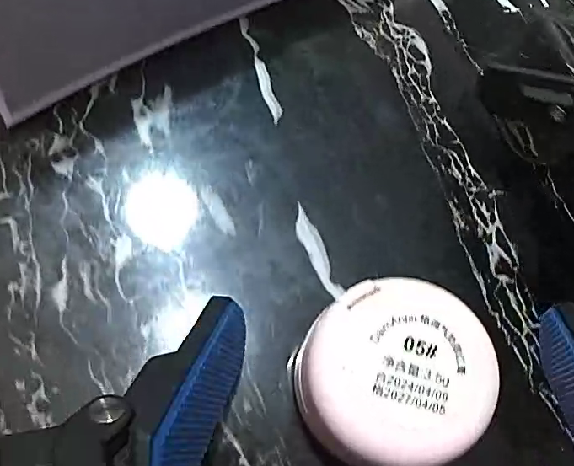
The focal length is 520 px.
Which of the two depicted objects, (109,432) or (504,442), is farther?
(504,442)

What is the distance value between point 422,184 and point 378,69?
0.05 meters

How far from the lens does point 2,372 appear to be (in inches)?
4.60

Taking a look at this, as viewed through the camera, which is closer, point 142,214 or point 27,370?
point 27,370

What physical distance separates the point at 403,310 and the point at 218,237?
57 mm

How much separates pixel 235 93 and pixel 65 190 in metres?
0.07

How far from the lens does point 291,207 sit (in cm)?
15.6

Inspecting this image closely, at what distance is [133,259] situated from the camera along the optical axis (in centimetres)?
13.9

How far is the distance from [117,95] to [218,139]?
0.125 feet

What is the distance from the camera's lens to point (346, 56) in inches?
7.50

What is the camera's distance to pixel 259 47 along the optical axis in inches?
7.23

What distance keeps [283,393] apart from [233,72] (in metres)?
0.11

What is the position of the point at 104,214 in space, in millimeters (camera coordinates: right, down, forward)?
(-53, -4, 143)

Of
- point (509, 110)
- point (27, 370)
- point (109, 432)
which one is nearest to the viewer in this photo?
point (109, 432)

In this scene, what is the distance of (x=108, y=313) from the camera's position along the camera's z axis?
0.13 metres

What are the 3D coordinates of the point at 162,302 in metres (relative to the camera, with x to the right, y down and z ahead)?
(-0.034, 0.019, 0.135)

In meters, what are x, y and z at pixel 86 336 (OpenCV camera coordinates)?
(-0.053, 0.028, 0.127)

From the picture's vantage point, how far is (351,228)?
0.513ft

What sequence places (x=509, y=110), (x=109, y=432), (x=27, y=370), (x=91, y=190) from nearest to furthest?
(x=109, y=432), (x=27, y=370), (x=91, y=190), (x=509, y=110)

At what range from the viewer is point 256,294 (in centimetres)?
14.1

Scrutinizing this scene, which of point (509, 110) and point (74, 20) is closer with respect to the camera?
point (74, 20)

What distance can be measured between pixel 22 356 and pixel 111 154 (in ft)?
0.21

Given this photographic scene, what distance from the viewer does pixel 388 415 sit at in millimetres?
104
